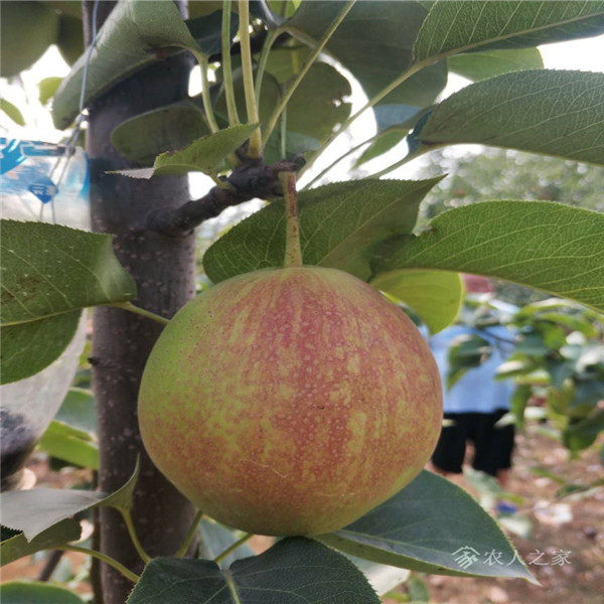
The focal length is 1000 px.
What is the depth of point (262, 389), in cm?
26.8
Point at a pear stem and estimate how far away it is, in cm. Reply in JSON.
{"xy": [291, 220], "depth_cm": 30.5}
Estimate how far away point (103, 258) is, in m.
0.31
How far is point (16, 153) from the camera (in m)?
0.33
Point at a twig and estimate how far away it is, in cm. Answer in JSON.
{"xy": [219, 198], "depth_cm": 31.9}
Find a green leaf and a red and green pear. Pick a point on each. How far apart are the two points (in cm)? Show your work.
Green leaf: pixel (322, 227), depth ≈ 32.5 cm
Red and green pear: pixel (290, 400), depth ≈ 26.7 cm
Offset across the image ≈ 5.2 cm
Depth offset = 32.5 - 26.7 = 5.8 cm
Total distance = √(offset across the image² + depth offset²) = √(5.2² + 5.8²) = 7.8 cm
